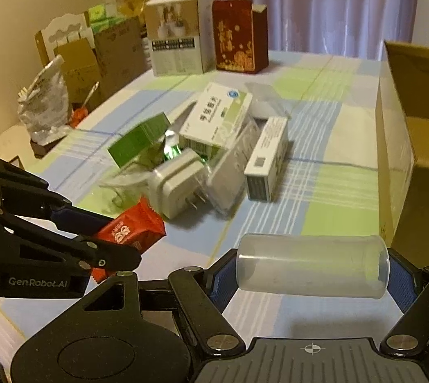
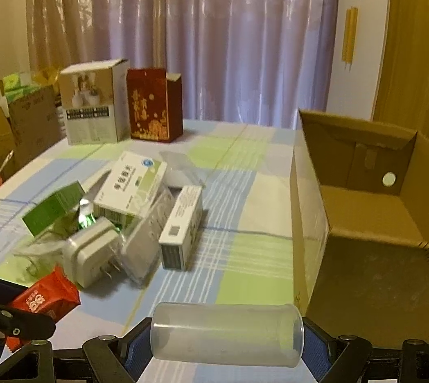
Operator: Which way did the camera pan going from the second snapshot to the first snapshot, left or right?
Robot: left
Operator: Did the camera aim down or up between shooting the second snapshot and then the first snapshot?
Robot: down
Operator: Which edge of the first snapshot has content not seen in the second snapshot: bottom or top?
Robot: bottom
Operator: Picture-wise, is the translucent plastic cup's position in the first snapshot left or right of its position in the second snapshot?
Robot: right
